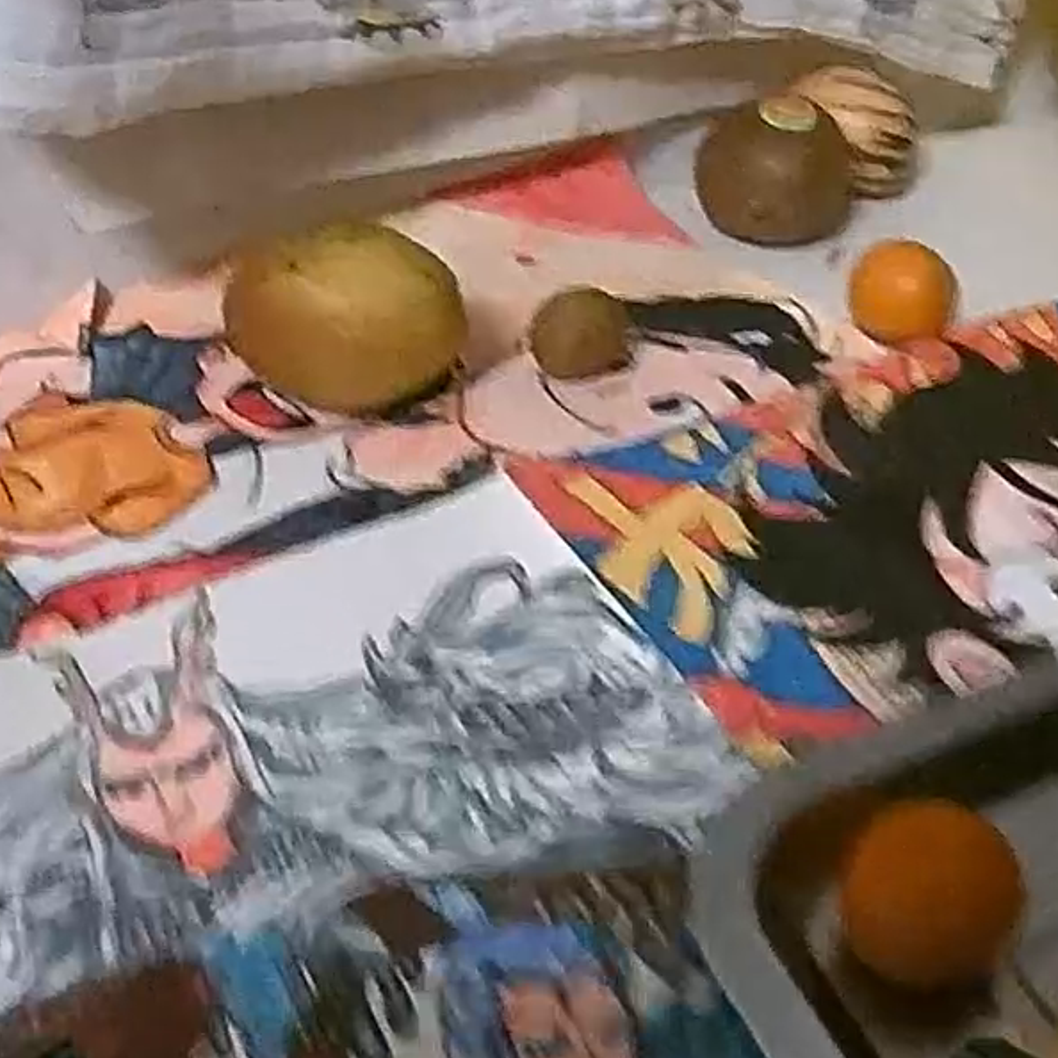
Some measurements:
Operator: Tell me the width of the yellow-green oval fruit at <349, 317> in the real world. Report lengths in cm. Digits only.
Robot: 6.5
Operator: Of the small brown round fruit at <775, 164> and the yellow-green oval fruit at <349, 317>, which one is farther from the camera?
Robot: small brown round fruit
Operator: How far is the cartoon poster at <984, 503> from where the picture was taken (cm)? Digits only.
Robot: 32.7
